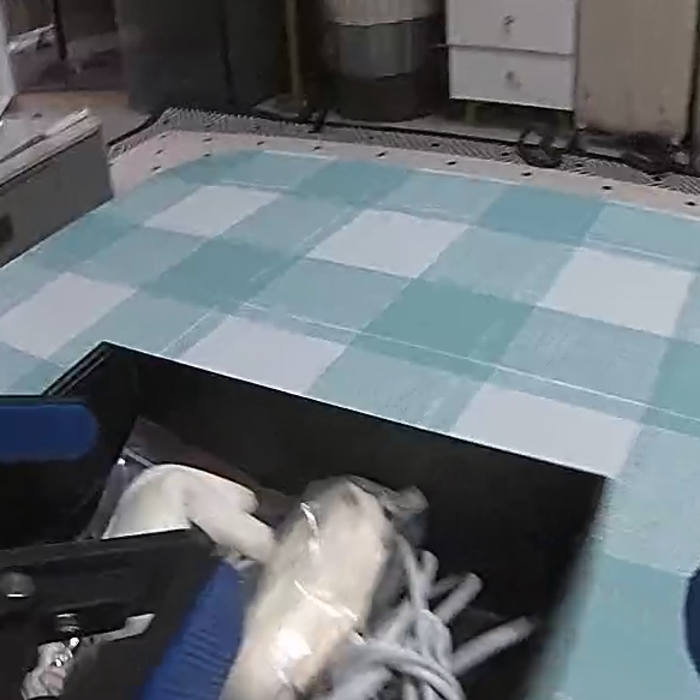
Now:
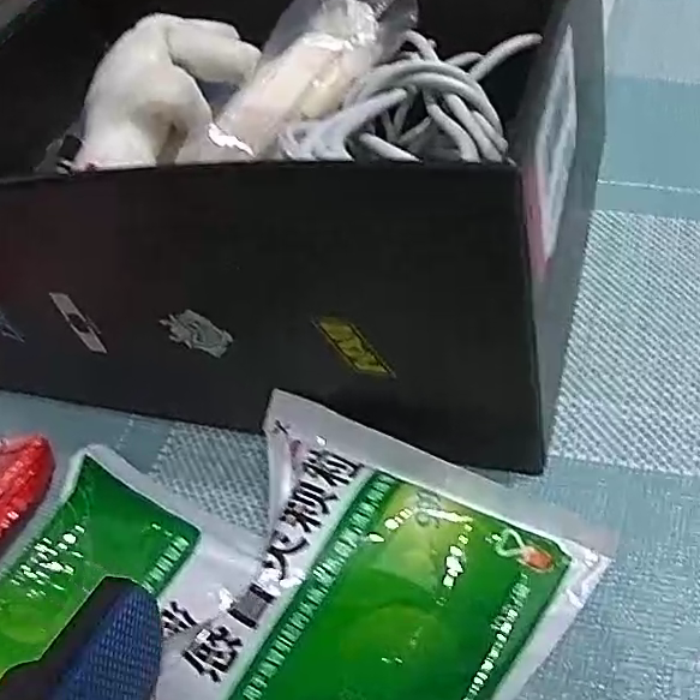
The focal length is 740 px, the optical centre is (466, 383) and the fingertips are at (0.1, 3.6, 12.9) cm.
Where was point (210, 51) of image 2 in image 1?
[226, 528]
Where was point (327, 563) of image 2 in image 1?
out of view
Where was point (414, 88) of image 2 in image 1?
[399, 673]
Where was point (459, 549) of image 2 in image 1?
out of view
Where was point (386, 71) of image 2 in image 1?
[377, 646]
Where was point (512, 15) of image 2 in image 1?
[516, 544]
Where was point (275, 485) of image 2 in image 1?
out of view
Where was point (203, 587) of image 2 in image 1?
out of view
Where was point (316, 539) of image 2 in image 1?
out of view
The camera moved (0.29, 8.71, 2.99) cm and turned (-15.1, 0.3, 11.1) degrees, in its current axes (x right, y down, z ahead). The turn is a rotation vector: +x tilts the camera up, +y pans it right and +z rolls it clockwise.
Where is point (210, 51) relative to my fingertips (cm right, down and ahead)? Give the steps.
Match in image 1: (226, 528)
Lens distortion: too large to triangulate
Depth by eye ≈ 16.9 cm
Right of the camera ≈ -6.6 cm
Down from the camera ≈ -8.6 cm
Offset = (right, down, depth) - fingertips = (-6.6, -8.6, 16.9) - (0.1, 3.6, 12.9) = (-6.7, -12.2, 4.0) cm
Between the fingers? no
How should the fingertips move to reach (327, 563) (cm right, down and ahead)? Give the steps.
Match in image 1: out of view, so can't triangulate
Depth by eye ≈ 12.1 cm
Right of the camera = (x - centre x) · depth / focal length = (327 - 466) · 12.1 / 740 = -2.3 cm
Down from the camera = (y - centre y) · depth / focal length = (563 - 383) · 12.1 / 740 = 2.9 cm
Offset = (right, down, depth) - fingertips = (-2.3, 2.9, 12.1) - (0.1, 3.6, 12.9) = (-2.4, -0.7, -0.8) cm
Between the fingers? maybe
